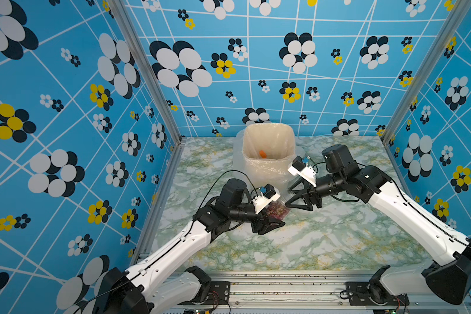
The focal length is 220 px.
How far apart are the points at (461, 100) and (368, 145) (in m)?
0.461
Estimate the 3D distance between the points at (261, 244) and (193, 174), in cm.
48.4
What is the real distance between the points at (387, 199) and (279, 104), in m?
0.752
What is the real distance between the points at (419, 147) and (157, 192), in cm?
126.4
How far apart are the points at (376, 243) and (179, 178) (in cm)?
92.4
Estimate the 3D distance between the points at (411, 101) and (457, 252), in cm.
84.1
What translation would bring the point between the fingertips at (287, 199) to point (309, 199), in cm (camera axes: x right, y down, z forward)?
5.4, -1.3, -7.6
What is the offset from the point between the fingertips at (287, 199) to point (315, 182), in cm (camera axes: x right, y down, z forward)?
7.7, -5.8, -5.2
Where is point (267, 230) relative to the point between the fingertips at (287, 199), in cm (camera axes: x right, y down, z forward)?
-6.0, 9.5, -0.8
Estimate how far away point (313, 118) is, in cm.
117.7
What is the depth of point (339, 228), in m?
0.903
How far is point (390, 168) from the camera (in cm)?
110.2
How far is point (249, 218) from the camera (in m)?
0.647
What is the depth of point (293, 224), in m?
0.915
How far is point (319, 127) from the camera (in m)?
1.214
